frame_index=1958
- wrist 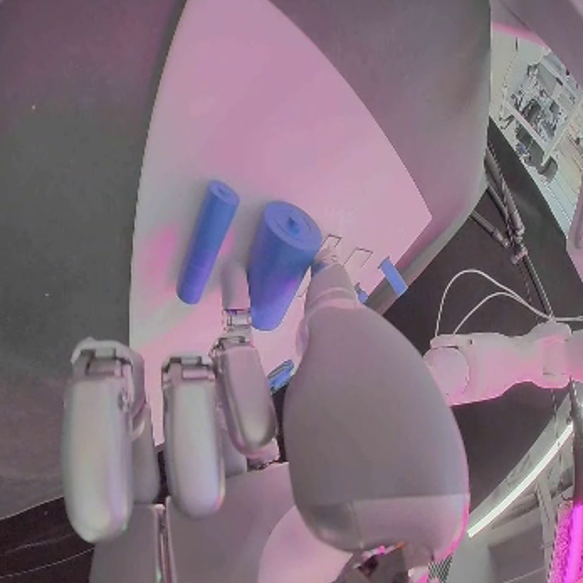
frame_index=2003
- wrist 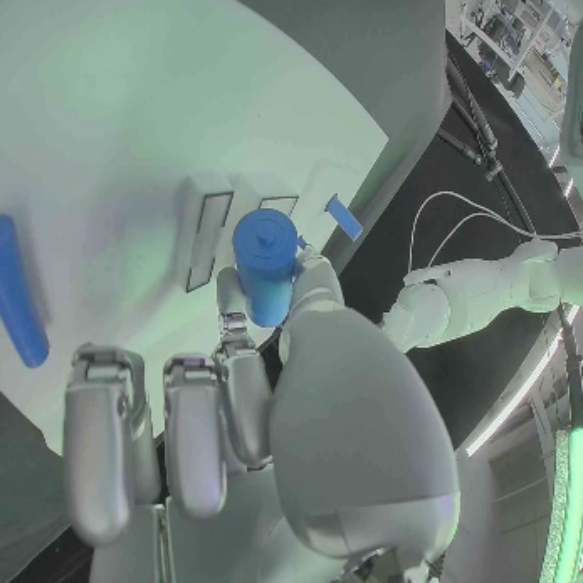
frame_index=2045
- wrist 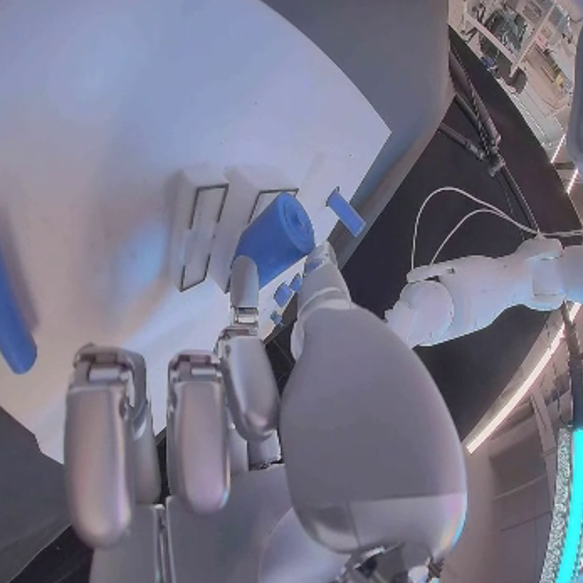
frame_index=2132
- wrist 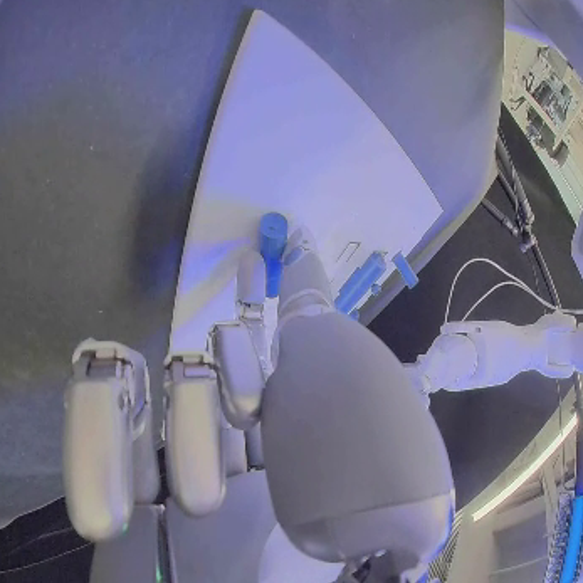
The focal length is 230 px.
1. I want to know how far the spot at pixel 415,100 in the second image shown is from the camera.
The spot at pixel 415,100 in the second image shown sits about 25.7 centimetres away.
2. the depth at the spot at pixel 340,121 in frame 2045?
Estimated at 16.1 centimetres.
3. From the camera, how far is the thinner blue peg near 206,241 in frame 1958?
Looks like 9.0 centimetres.
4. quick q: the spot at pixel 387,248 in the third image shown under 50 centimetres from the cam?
no
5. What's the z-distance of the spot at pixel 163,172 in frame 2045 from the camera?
8.1 centimetres.
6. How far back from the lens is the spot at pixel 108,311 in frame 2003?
That's 9.6 centimetres.
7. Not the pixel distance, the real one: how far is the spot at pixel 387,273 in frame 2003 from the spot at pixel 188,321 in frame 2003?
My estimate is 69.3 centimetres.
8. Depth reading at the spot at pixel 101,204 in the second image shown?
Approximately 6.6 centimetres.
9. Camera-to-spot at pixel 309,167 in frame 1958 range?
It's about 11.8 centimetres away.
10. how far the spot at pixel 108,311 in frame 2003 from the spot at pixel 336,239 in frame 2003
Around 38.6 centimetres, point to point.
